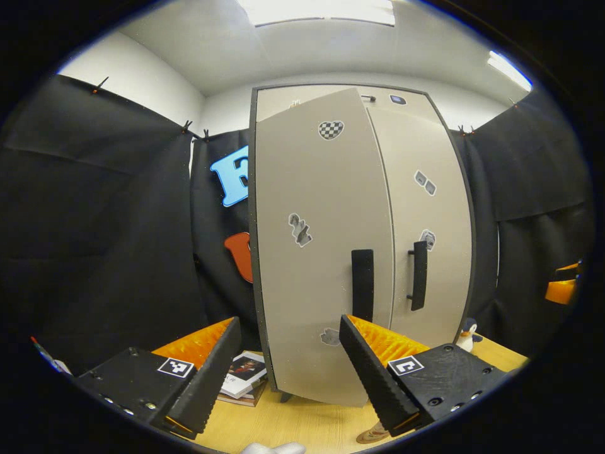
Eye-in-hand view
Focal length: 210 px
Q: Need depth of the point at x=248, y=310 from the camera. I need it in metres.
A: 1.010
Q: Of the two, the point at x=266, y=111 and the point at x=171, y=296, which one is farther back?
A: point at x=171, y=296
Q: what is distance of the point at x=282, y=174 to the camera
I need it in metres.
A: 0.361
